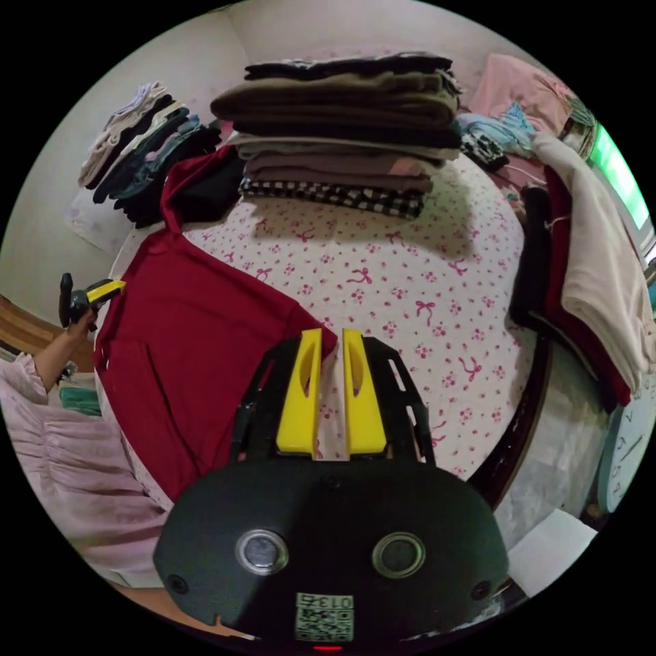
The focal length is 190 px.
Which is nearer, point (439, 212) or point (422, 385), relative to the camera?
point (422, 385)

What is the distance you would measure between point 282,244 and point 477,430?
42.9 cm

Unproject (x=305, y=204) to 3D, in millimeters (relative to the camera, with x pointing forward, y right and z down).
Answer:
(338, -49, -264)

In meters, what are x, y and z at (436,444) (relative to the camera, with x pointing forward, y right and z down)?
(0.202, 0.140, 0.144)

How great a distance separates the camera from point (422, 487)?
0.133 ft

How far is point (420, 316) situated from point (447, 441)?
0.17 meters

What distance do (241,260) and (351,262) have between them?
0.21m

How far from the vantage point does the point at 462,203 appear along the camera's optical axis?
0.935 feet

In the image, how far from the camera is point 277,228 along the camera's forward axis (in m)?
0.33

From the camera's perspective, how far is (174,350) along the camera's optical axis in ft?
0.96

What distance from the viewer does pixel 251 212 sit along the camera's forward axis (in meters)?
0.36

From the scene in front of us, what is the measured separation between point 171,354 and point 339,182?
1.455 ft

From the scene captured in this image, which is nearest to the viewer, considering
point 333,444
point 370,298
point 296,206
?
point 333,444

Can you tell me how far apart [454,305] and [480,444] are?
0.672ft

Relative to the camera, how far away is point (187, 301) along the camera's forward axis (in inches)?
12.46

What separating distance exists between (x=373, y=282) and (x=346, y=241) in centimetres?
9.0

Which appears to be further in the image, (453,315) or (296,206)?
(296,206)

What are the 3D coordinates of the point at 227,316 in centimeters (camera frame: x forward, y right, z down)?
(29.1, -16.8, -3.0)

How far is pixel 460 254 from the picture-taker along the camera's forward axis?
0.26 meters

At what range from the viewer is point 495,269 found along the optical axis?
9.57 inches

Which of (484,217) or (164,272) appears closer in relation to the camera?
(484,217)

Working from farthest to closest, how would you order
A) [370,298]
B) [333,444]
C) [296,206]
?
[296,206]
[370,298]
[333,444]

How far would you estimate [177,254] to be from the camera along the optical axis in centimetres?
36.1
